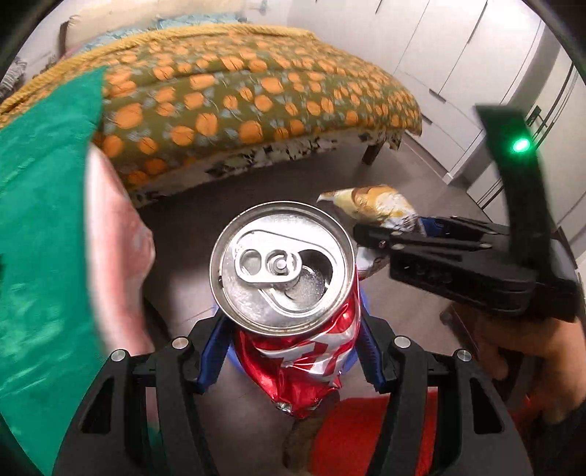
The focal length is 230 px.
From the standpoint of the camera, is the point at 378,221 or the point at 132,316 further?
the point at 378,221

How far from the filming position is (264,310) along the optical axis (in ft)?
0.235

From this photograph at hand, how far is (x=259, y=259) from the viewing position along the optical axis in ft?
0.265

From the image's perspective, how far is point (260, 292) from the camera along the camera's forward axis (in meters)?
0.074

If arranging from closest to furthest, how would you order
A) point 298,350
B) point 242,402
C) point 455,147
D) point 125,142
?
1. point 298,350
2. point 125,142
3. point 242,402
4. point 455,147

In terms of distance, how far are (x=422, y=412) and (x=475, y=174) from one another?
2.051 m

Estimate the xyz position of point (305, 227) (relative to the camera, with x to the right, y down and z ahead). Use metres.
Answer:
(0.005, -0.007, 0.088)

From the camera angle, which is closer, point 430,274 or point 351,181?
point 430,274

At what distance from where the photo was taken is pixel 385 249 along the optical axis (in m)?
0.147

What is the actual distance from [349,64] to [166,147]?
0.714 m

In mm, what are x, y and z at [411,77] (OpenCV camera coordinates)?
(859, -1212, 1115)

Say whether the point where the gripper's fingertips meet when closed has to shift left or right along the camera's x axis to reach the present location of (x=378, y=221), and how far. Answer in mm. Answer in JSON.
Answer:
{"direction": "right", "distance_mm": 67}

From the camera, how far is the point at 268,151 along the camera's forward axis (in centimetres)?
58.2

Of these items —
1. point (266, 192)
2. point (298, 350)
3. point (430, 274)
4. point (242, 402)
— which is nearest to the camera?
point (298, 350)

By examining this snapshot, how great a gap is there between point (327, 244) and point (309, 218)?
14 millimetres

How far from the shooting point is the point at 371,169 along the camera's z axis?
3.465 feet

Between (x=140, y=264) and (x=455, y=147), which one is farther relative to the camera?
(x=455, y=147)

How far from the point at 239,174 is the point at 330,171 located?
15.51 inches

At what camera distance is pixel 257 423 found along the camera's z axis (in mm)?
423

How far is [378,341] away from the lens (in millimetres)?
77

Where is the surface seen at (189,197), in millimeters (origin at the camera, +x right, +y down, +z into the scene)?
(-345, -159, 685)

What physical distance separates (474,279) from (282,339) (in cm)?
8.7

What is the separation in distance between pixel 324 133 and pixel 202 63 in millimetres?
332

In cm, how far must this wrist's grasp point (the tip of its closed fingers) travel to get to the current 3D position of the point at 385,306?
64.0

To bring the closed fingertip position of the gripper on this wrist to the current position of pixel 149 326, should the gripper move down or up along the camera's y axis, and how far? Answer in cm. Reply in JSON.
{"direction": "down", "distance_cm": 16.5}

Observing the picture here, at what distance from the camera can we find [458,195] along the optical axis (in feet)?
4.223

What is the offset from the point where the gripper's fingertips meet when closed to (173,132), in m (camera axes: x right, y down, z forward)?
(-0.202, -0.227, 0.178)
